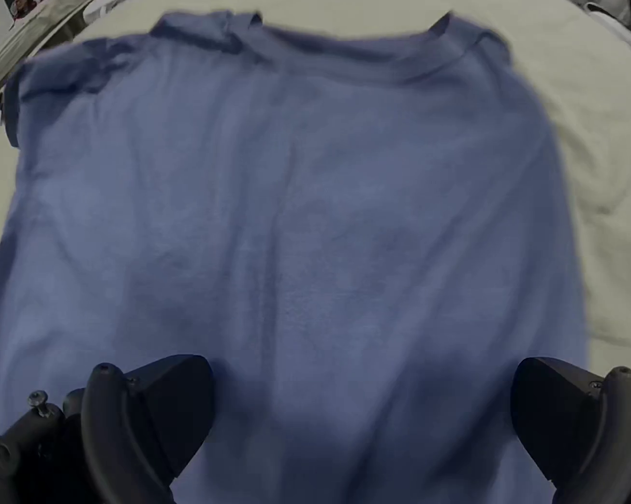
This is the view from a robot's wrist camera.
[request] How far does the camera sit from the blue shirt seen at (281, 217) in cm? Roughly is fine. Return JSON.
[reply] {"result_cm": 12}
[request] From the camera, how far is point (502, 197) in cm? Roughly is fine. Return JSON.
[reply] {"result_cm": 11}
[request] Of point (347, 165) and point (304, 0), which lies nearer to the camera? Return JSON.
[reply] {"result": "point (347, 165)"}
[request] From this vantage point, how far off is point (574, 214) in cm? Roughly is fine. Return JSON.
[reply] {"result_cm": 11}
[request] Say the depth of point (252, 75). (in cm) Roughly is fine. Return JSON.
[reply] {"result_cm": 15}
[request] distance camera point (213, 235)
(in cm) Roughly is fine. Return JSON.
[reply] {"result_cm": 12}
